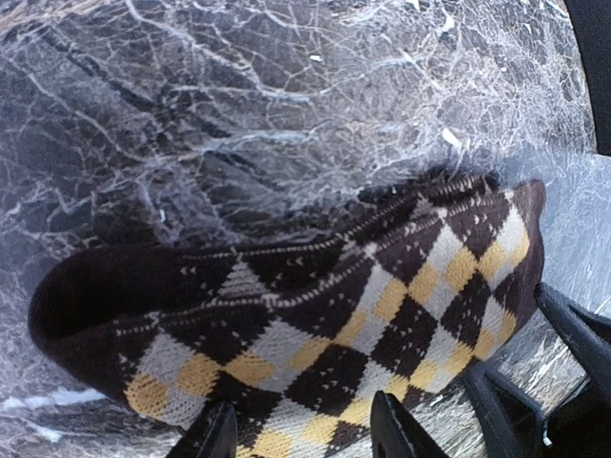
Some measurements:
Depth estimate for pixel (547, 326), please. In inches, please.
=> 7.5
Pixel (86, 113) is how far from pixel (547, 326) in inches?
=> 10.5
Could you tell me how far apart pixel (36, 78) and pixel (21, 307) really are in inches?
=> 2.2
How far does pixel (187, 263) lie from the point of view of this shot in inches?
=> 3.1
From where this photo was taken, how far away is pixel (21, 307) in inches?
=> 2.5
Estimate how far from the lens pixel (86, 113) is. In inches, please.
=> 2.5
